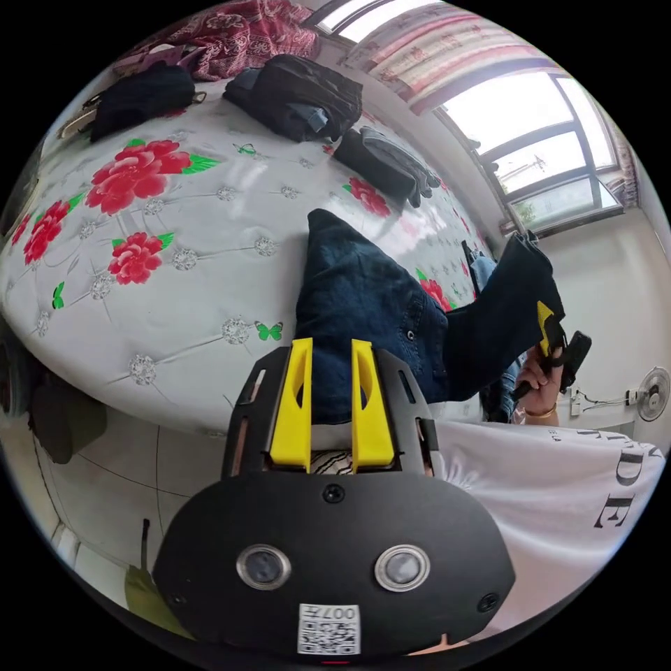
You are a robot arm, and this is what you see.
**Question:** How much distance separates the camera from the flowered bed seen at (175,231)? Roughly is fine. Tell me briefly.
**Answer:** Roughly 7 in from the viewpoint.

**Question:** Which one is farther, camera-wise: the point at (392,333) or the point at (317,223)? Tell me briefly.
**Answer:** Farther: the point at (392,333)

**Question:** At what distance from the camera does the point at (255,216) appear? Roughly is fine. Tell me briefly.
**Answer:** That's 9 in.

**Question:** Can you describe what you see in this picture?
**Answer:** A fisheye view shows a black gripper with yellow jaws in front of dark blue clothing on a white, flower-patterned surface, with more clothes, a person's hand, a fan and a window around it.

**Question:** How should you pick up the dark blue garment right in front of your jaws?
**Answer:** Pinch an edge of the fabric firmly between your jaws and lift it slowly so that it doesn't bunch up.

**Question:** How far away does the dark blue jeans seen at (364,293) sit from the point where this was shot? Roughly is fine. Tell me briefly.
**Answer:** Looks like 10 in.

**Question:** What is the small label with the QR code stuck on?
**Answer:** On the black gripper body.

